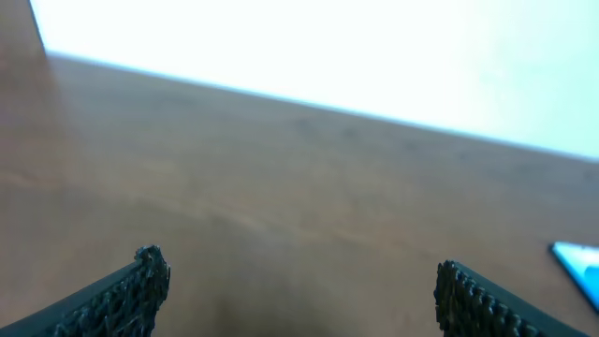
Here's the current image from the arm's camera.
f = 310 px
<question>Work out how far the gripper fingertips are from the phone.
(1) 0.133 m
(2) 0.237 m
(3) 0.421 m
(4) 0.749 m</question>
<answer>3</answer>
